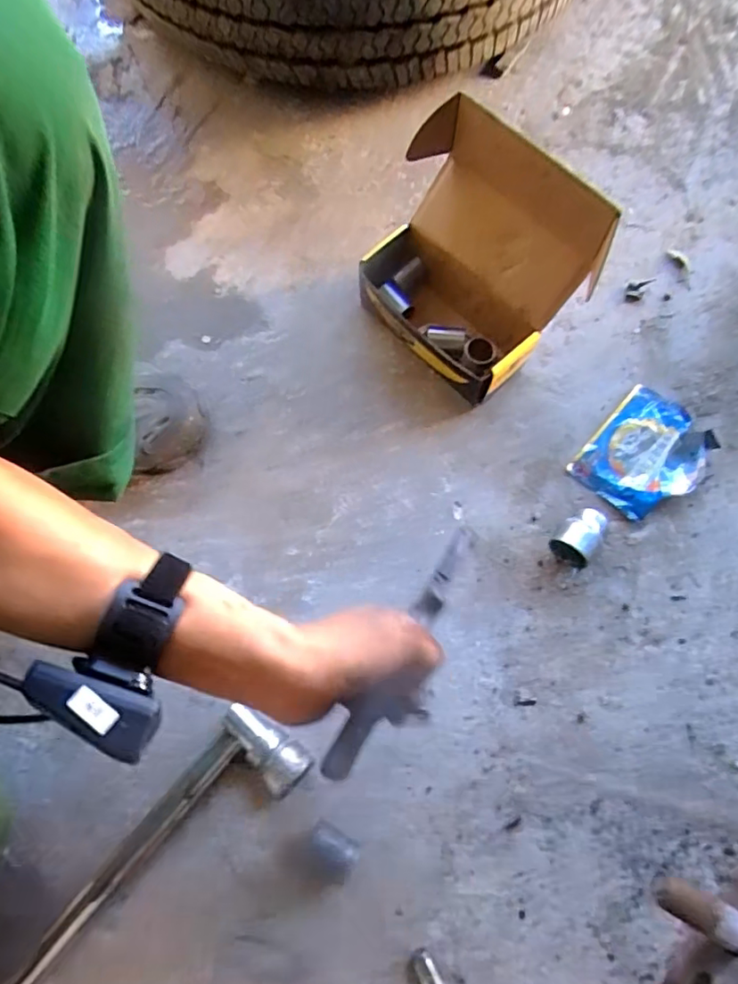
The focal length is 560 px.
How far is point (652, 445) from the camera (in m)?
0.537
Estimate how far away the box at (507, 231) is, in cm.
51.2
